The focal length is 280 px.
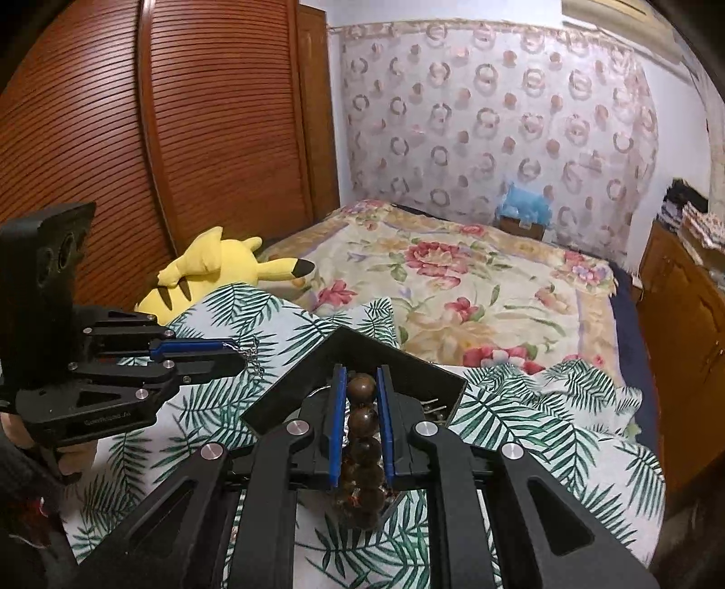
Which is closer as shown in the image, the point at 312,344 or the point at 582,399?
the point at 312,344

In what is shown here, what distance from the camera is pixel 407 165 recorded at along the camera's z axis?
73.81 inches

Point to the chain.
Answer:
(254, 355)

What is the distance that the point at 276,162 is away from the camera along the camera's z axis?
1.063m

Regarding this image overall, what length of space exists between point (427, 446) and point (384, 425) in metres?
0.018

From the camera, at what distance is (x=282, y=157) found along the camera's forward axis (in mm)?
1082

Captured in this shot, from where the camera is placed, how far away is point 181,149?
0.681 meters

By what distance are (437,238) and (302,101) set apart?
89.6 centimetres

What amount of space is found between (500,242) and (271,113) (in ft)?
3.713

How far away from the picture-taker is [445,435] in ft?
0.247

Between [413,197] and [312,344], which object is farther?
[413,197]

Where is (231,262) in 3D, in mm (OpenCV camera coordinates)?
(-344, -115, 680)

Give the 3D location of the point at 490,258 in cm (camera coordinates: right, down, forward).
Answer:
(50.8, -18.8, 101.0)

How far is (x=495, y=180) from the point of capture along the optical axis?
5.244 feet

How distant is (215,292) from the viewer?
0.422m

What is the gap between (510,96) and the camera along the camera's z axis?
119.6 cm

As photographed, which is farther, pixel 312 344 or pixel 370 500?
pixel 312 344

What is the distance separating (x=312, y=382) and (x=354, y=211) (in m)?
1.225
